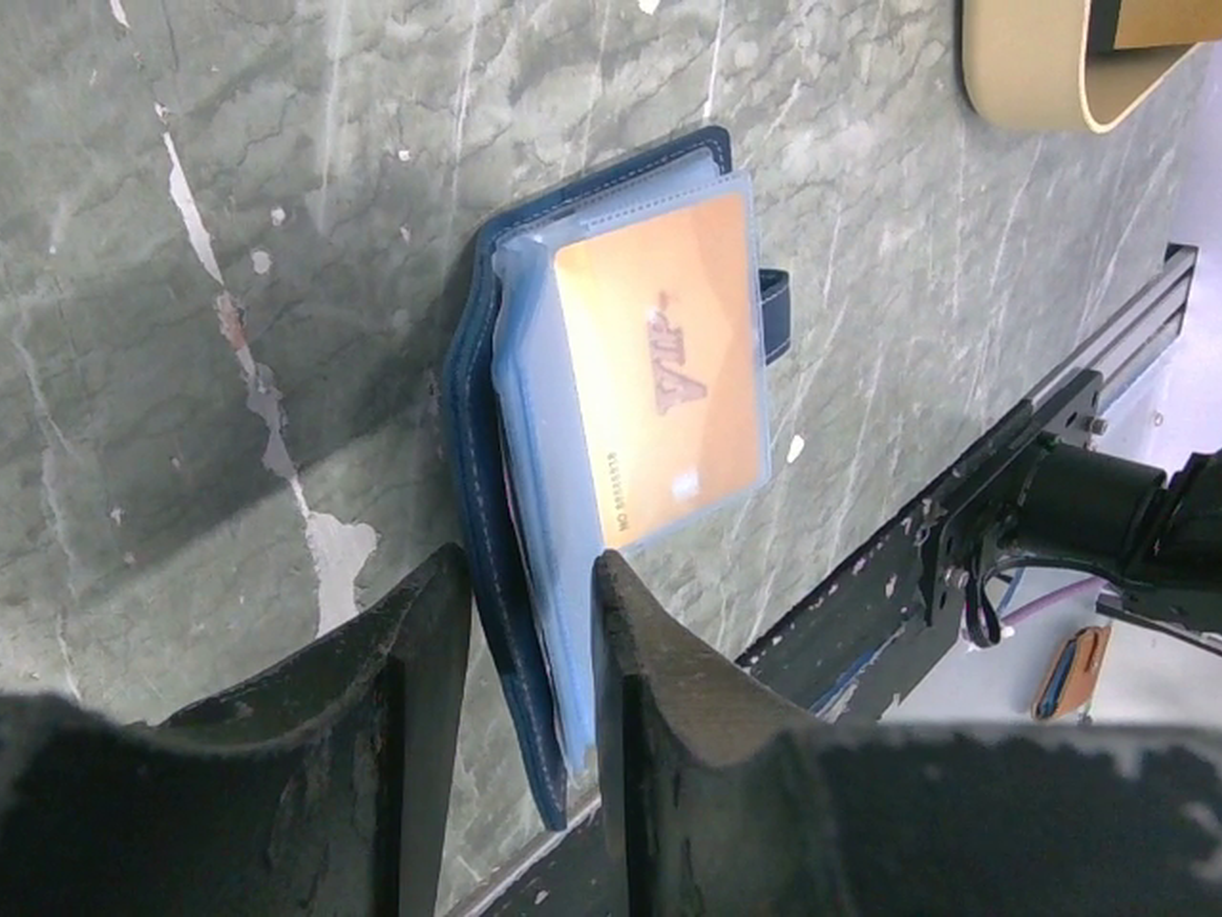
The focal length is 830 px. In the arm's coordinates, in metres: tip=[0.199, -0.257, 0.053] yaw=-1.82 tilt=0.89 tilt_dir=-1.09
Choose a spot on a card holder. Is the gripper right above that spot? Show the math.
Card holder: at (646, 172)
Where the gripper would land: (386, 485)
Error right in the picture ~ 0.072 m
Error up in the picture ~ 0.067 m
Picture right, in the arm's axes = (cos(yaw), sin(yaw)) = (cos(-1.82), sin(-1.82)) = (-0.247, -0.969)
Picture up, in the arm's axes = (-sin(yaw), cos(yaw)) = (0.969, -0.247)
Move = error right * picture right + error up * picture up = 0.072 * (-0.247, -0.969) + 0.067 * (0.969, -0.247) = (0.047, -0.086) m
Goal = tip + move = (0.199, -0.257) + (0.047, -0.086) = (0.246, -0.343) m
Distance to move = sqrt(0.047**2 + (-0.086)**2) = 0.098 m
Lined up (within 0.02 m)? 0.098 >= 0.02, so no
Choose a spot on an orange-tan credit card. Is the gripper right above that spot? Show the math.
Orange-tan credit card: at (657, 277)
Where the gripper would land: (386, 485)
Error right in the picture ~ 0.069 m
Error up in the picture ~ 0.042 m
Picture right, in the arm's axes = (cos(yaw), sin(yaw)) = (cos(-1.82), sin(-1.82)) = (-0.247, -0.969)
Picture up, in the arm's axes = (-sin(yaw), cos(yaw)) = (0.969, -0.247)
Move = error right * picture right + error up * picture up = 0.069 * (-0.247, -0.969) + 0.042 * (0.969, -0.247) = (0.024, -0.077) m
Goal = tip + move = (0.199, -0.257) + (0.024, -0.077) = (0.223, -0.334) m
Distance to move = sqrt(0.024**2 + (-0.077)**2) = 0.081 m
Lined up (within 0.02 m)? 0.081 >= 0.02, so no
